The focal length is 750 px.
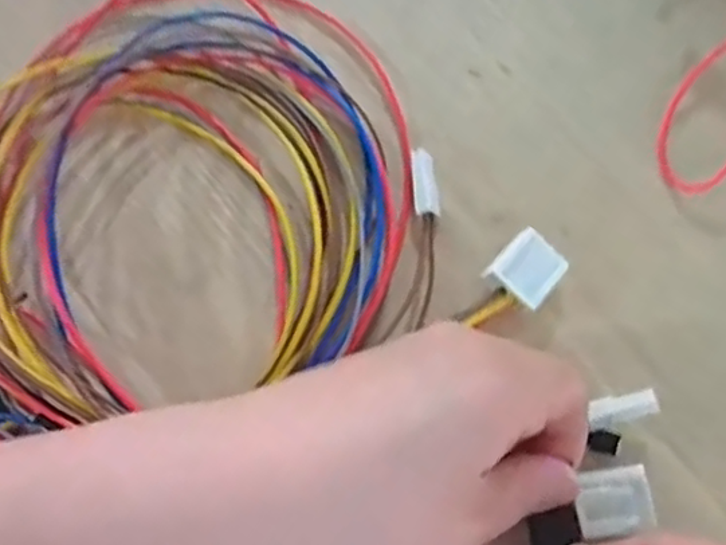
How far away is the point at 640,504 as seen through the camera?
0.801 ft

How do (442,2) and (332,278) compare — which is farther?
(442,2)

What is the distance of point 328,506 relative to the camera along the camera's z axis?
19.4 centimetres

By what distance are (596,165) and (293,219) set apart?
0.123m

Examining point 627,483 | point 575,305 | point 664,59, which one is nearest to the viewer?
point 627,483

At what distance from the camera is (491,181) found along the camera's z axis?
298 mm

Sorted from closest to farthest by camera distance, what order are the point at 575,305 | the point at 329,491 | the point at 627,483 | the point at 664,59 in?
1. the point at 329,491
2. the point at 627,483
3. the point at 575,305
4. the point at 664,59

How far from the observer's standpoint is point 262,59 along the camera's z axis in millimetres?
313

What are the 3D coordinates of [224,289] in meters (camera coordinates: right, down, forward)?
(-0.053, 0.007, 0.290)

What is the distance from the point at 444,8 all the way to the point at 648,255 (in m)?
0.135

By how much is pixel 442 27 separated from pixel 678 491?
0.206m

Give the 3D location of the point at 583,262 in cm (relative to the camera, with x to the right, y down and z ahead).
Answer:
(8.4, -0.4, 28.4)

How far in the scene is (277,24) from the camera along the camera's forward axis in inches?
12.53

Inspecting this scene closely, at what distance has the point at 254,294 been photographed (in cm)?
28.7

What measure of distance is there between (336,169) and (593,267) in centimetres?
10.8

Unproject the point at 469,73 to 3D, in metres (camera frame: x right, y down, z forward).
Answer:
(0.044, -0.082, 0.312)

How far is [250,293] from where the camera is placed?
28.7cm

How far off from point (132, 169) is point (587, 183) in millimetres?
181

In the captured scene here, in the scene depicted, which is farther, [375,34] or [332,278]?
[375,34]

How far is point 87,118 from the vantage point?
309 mm

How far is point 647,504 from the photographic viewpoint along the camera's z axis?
24.4 centimetres

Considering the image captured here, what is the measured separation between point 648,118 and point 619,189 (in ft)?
0.110

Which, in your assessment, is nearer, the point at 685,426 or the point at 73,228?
the point at 685,426
